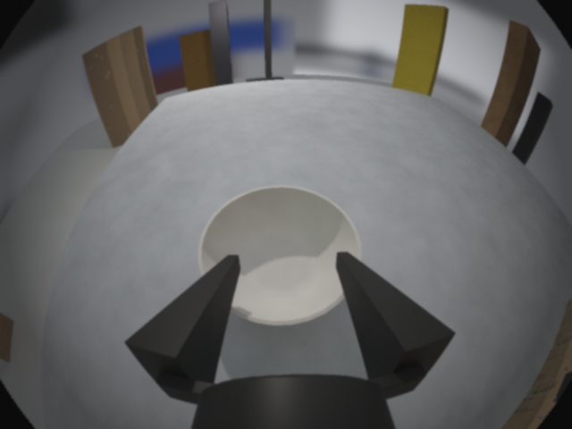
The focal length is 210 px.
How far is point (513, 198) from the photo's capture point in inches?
10.94

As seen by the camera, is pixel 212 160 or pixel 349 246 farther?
pixel 212 160

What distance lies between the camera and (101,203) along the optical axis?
253mm

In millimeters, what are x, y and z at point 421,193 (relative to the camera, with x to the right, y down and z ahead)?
(210, -33, 269)

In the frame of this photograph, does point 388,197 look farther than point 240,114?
No

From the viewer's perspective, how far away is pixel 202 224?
227 millimetres

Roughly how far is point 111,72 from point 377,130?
2.352 m

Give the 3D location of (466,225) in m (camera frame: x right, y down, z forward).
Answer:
(0.273, 0.017, 0.226)

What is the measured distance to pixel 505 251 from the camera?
189 mm

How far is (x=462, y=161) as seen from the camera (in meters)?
0.357

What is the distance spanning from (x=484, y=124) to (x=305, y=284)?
1.474 meters

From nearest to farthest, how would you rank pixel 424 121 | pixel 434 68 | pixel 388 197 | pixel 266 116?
pixel 388 197, pixel 266 116, pixel 424 121, pixel 434 68

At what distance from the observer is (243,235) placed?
0.674 feet

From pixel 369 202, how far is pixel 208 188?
219 millimetres

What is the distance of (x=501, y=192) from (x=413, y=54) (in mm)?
1904

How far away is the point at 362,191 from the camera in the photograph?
0.267 meters

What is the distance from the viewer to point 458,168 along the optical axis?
1.088ft
